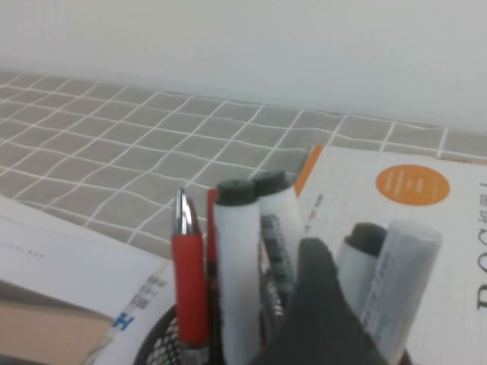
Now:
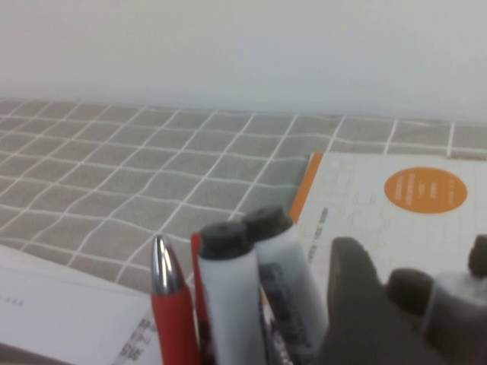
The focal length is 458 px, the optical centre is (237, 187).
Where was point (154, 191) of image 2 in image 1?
[164, 169]
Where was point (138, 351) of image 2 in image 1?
[146, 301]
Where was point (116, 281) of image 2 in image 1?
[128, 243]
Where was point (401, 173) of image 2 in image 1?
[392, 169]
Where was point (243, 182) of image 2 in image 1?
[247, 167]
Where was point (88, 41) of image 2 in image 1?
[110, 24]
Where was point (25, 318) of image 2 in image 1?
[46, 268]
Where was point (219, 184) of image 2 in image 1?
[225, 167]
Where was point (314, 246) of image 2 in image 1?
[308, 226]
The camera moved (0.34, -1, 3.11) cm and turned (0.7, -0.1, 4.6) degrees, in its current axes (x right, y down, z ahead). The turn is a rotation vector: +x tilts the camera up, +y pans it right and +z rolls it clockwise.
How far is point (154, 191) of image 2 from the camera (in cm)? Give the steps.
In image 1: (164, 169)
Lens distortion: small
Without the rotation = (164, 169) rotated by (-0.7, 0.1, -4.6) degrees = (164, 180)
Disparity in y = 180 − 191 = -11 px
Pixels from centre = 180 − 187 = -7 px
Depth = (focal length × move down − pixels from centre × move ahead) ÷ disparity = (458 × (-1) − (-7) × 3.11) ÷ (-11) = (-458 − (-21.77)) ÷ (-11) = -436.23 ÷ (-11) = 39.7 cm
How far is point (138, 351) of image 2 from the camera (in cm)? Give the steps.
In image 1: (146, 301)
Lens distortion: small
Without the rotation = (146, 301) rotated by (-0.7, 0.1, -4.6) degrees = (156, 314)
Disparity in y = 314 − 351 = -37 px
Pixels from centre = 314 − 187 = 127 px
Depth = (focal length × move down − pixels from centre × move ahead) ÷ disparity = (458 × (-1) − 127 × 3.11) ÷ (-37) = (-458 − 394.97) ÷ (-37) = -852.97 ÷ (-37) = 23.1 cm
